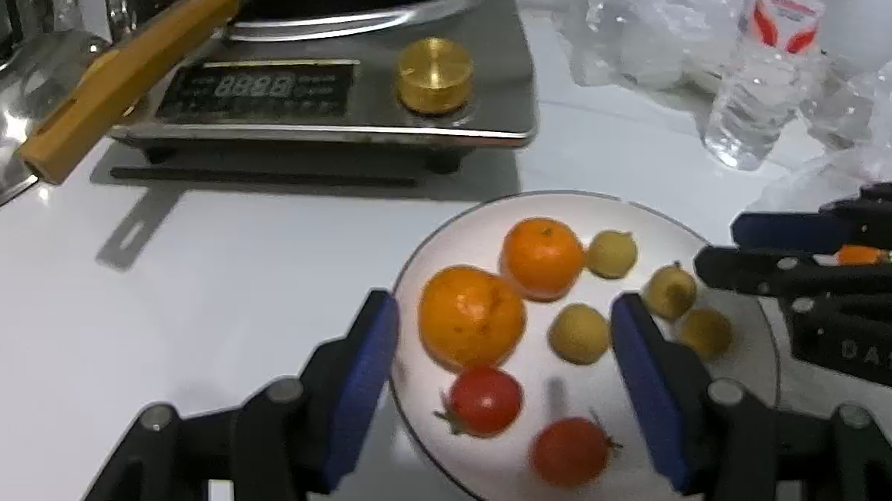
Could you say which is larger in real life, the shiny red tomato near (485,398) or the orange near (472,317)?
Answer: The orange
Compared to the orange near (472,317), does the plate near (631,497) lie to the left or the right in this wrist-camera image?
Answer: Right
The shiny red tomato near (485,398) stays put; if you carried the plate near (631,497) there, would you move it right or left across the image?
Answer: Left
If someone slid the plate near (631,497) over to the shiny red tomato near (485,398), would it travel up or down in the frame?
Answer: Up
In the picture, does the path from the plate near (631,497) to the smooth round yellow fruit near (577,333) go down or up?
Answer: Up
Answer up or down. In the frame, which way is the orange near (472,317) from the plate near (631,497)?
Answer: Up
